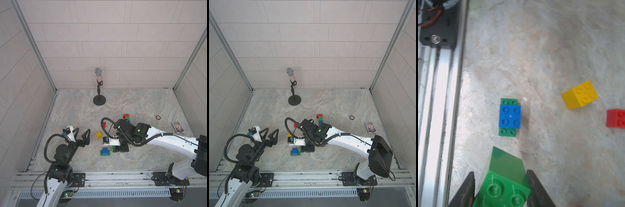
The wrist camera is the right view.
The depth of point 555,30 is 259 mm.
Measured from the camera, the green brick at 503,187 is 72 mm away.
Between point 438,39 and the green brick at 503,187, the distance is 261 mm.
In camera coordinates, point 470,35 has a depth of 229 mm.
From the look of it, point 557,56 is 254 mm from the camera.
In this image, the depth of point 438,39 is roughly 206 mm.
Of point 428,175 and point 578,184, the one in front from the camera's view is point 428,175.
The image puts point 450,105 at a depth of 207 mm.
